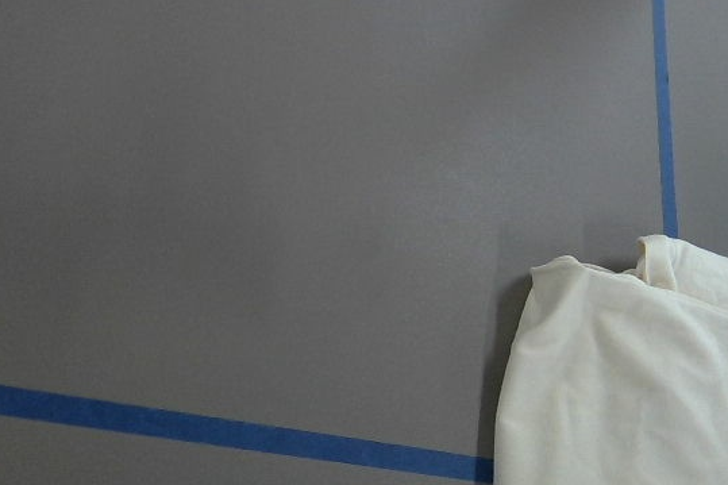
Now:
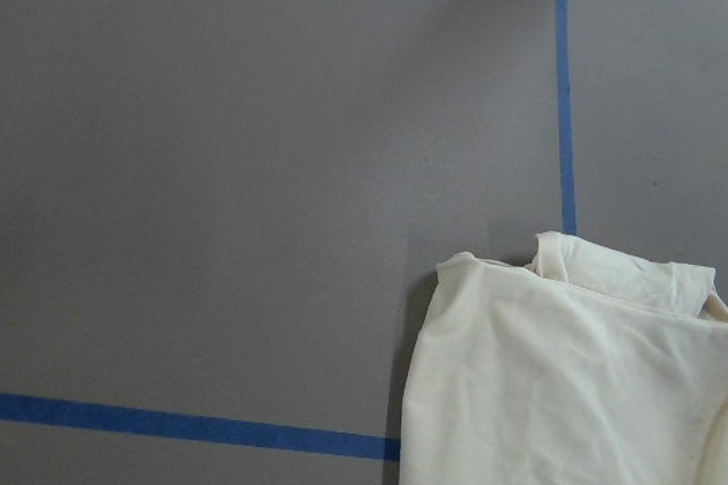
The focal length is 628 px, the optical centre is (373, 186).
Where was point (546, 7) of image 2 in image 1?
out of view
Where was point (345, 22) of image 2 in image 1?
[429, 1]
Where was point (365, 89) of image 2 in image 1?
[451, 75]
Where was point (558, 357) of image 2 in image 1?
[667, 374]
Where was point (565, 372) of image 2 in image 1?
[675, 391]
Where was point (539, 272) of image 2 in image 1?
[646, 279]
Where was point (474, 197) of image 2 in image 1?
[569, 195]
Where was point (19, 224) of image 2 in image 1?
[91, 214]
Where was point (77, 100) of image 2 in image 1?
[151, 82]
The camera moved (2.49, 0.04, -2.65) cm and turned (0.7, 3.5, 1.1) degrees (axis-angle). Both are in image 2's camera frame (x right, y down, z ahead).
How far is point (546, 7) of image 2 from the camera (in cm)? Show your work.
In image 1: out of view, so can't triangulate
Depth ≈ 45.1 cm
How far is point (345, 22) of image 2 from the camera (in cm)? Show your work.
In image 1: (429, 1)
Lens distortion: small
Corrected for the turn = (429, 1) rotated by (-0.7, -3.5, -1.1) degrees = (387, 9)
Disparity in x = 387 - 345 = 42 px
Pixels from centre = 387 - 373 = 14 px
Depth = (focal length × move right - pixels from centre × move ahead) / disparity = (628 × 2.49 - 14 × (-2.65)) / 42 = (1563.72 - (-37.1)) / 42 = 1600.82 / 42 = 38.1 cm
